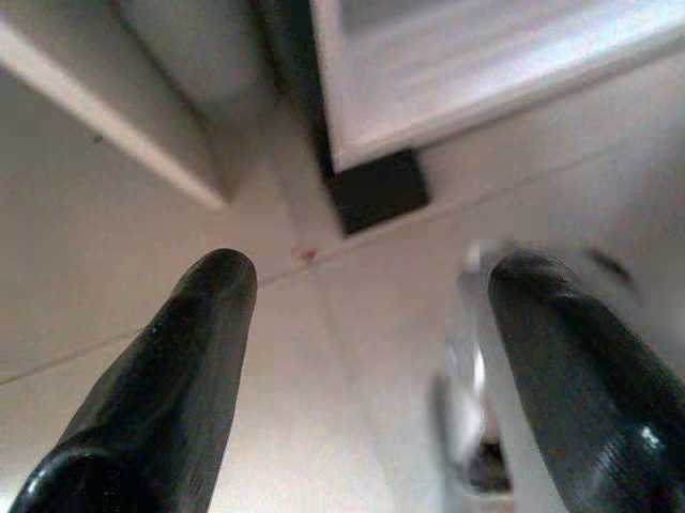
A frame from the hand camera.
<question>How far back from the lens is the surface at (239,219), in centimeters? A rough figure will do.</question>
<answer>about 53 centimeters</answer>
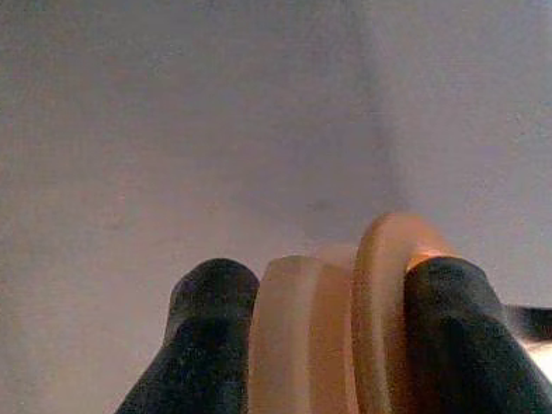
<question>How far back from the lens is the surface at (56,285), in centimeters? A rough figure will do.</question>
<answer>about 59 centimeters</answer>
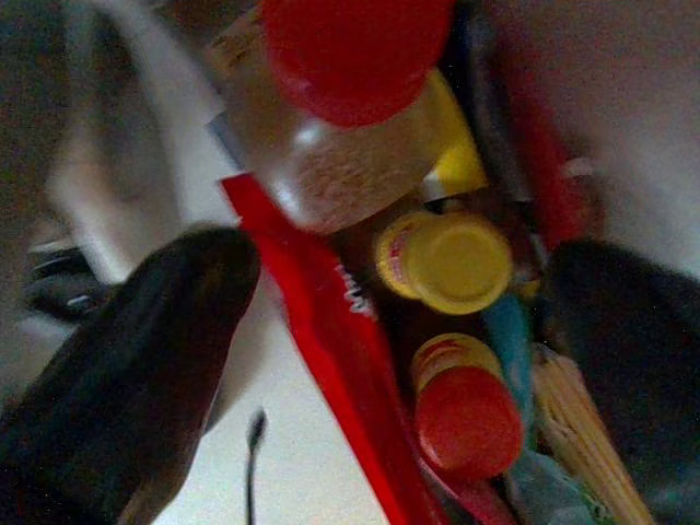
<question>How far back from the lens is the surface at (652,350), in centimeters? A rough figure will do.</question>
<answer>about 7 centimeters</answer>
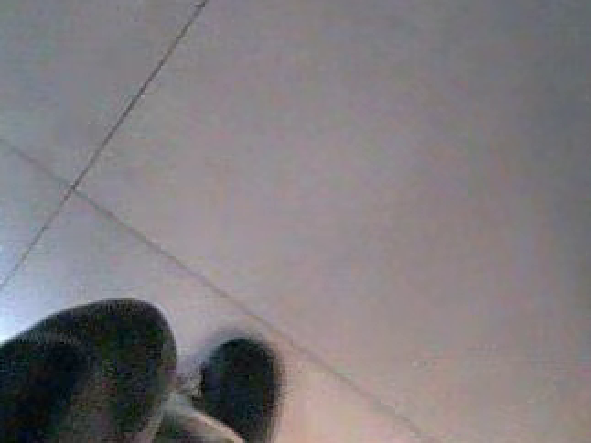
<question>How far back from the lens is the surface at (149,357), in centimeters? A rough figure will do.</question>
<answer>about 10 centimeters</answer>
